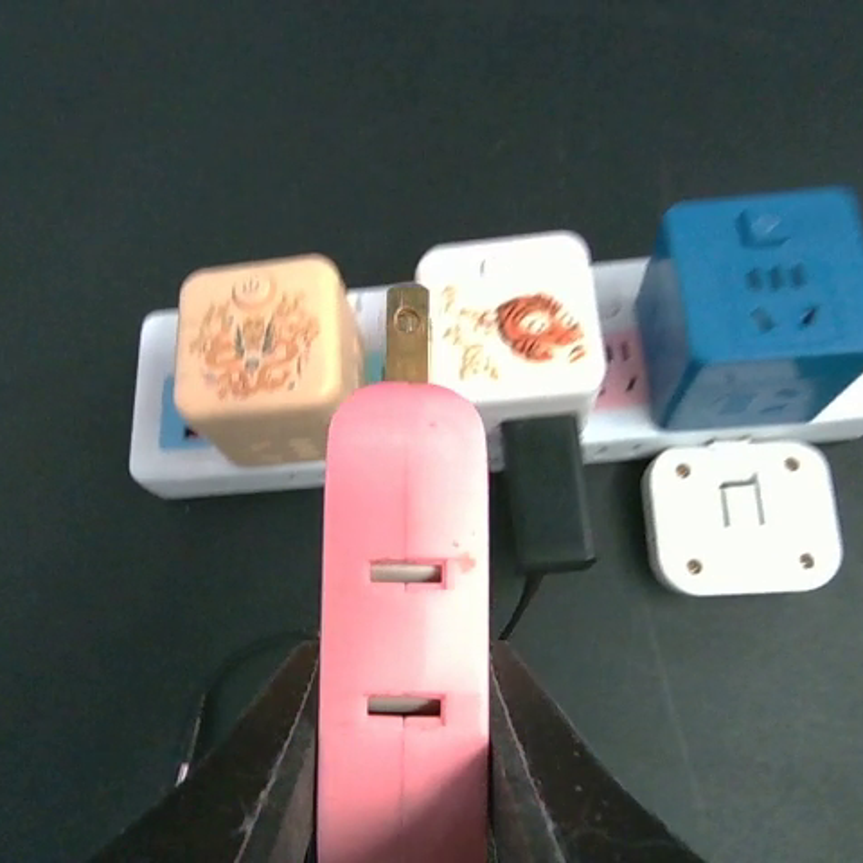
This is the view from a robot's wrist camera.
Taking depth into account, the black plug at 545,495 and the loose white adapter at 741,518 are 9.1 cm apart.
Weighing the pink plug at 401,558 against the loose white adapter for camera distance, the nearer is the pink plug.
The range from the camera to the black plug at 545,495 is 22.5 cm.
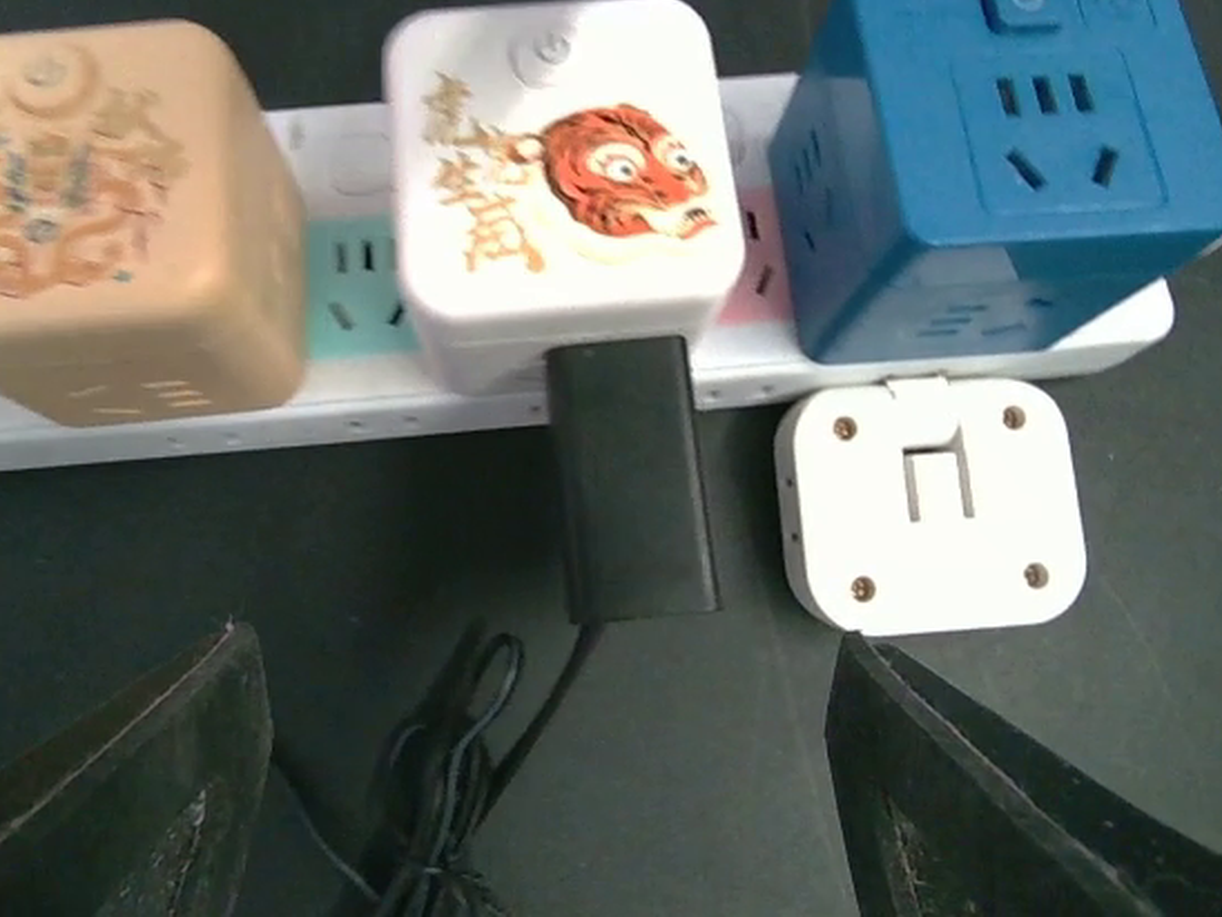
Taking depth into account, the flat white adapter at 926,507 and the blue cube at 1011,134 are 8.7 cm apart.
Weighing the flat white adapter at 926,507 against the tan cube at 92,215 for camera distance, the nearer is the tan cube.
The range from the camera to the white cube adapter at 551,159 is 14.3 cm.
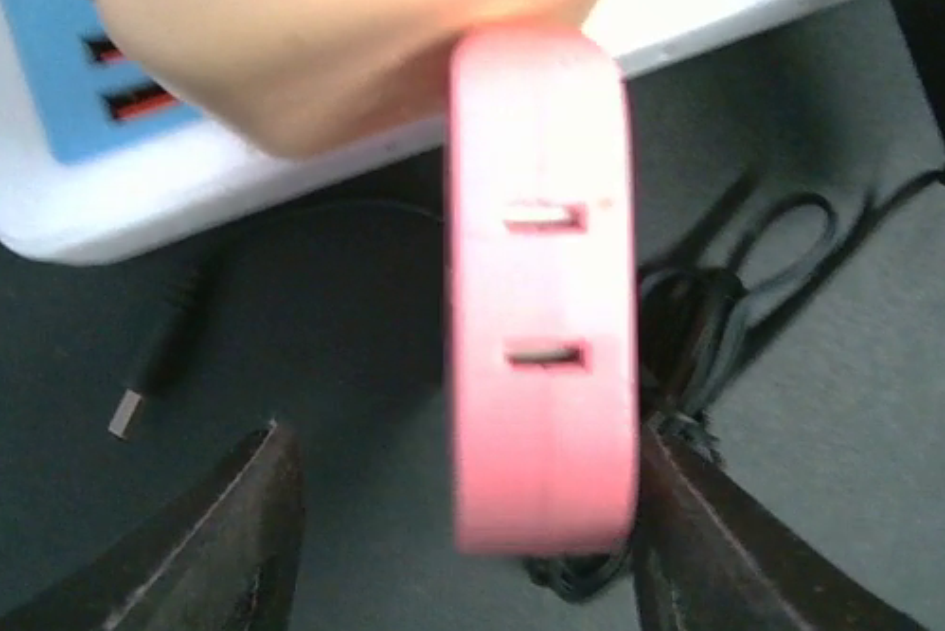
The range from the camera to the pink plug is 7.2 cm.
